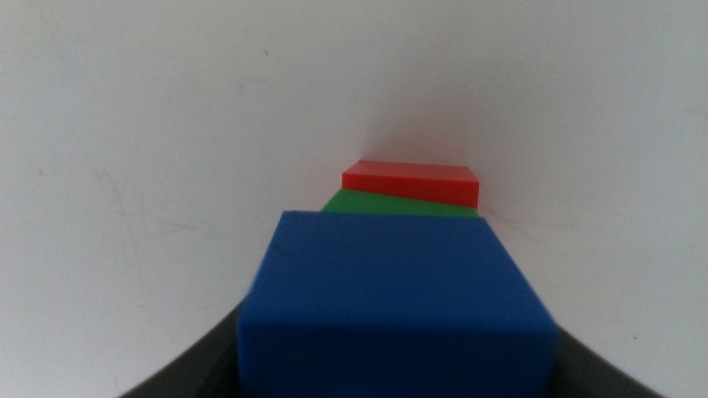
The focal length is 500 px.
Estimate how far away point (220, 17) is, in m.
0.235
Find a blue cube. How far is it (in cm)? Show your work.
Pixel: (394, 311)
Edge pixels: (243, 304), (541, 304)
Size in the image = 541 − 243 = 298 px
Actual size ≈ 6.1 cm
Depth = focal length × actual size ÷ size in the image = 500 × 6.1 ÷ 298 = 10.2 cm
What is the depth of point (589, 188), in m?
0.230
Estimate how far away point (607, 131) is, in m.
0.224
